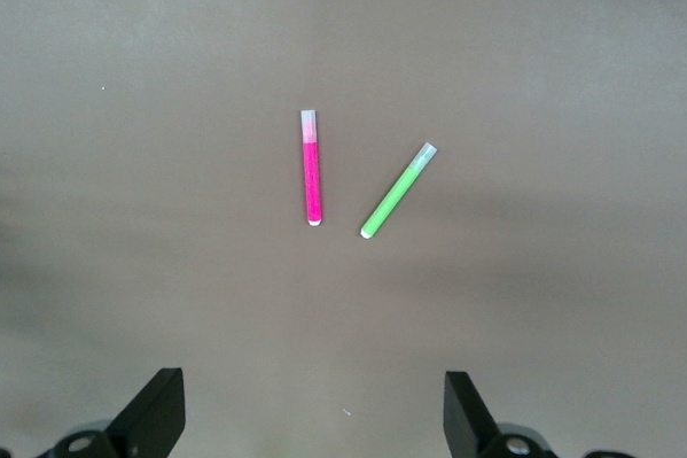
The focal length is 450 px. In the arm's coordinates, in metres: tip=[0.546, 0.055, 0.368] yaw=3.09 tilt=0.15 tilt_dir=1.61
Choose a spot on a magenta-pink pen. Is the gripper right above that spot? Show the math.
Magenta-pink pen: pixel (307, 115)
Going straight down, the gripper lands at: (331, 190)
Offset right in the image: about -0.024 m
Offset up in the image: about 0.086 m
Image right, in the arm's axes = (cos(yaw), sin(yaw)) = (cos(3.09), sin(3.09)) = (-0.999, 0.052)
Image up, in the arm's axes = (-sin(yaw), cos(yaw)) = (-0.052, -0.999)
Move = offset right * image right + offset up * image up = -0.024 * (-0.999, 0.052) + 0.086 * (-0.052, -0.999) = (0.020, -0.087) m
Target = tip + move = (0.546, 0.055) + (0.020, -0.087) = (0.566, -0.032) m
Distance to move = sqrt(0.020^2 + (-0.087)^2) = 0.089 m
Lined up (within 0.02 m)? 0.089 >= 0.02, so no
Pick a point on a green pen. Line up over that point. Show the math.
Green pen: pixel (405, 181)
Going straight down, the gripper lands at: (331, 190)
Offset right in the image: about 0.086 m
Offset up in the image: about 0.010 m
Image right, in the arm's axes = (cos(yaw), sin(yaw)) = (cos(3.09), sin(3.09)) = (-0.999, 0.052)
Image up, in the arm's axes = (-sin(yaw), cos(yaw)) = (-0.052, -0.999)
Move = offset right * image right + offset up * image up = 0.086 * (-0.999, 0.052) + 0.010 * (-0.052, -0.999) = (-0.086, -0.006) m
Target = tip + move = (0.546, 0.055) + (-0.086, -0.006) = (0.460, 0.049) m
Distance to move = sqrt((-0.086)^2 + (-0.006)^2) = 0.086 m
Lined up before moving (within 0.02 m)? 0.086 >= 0.02, so no
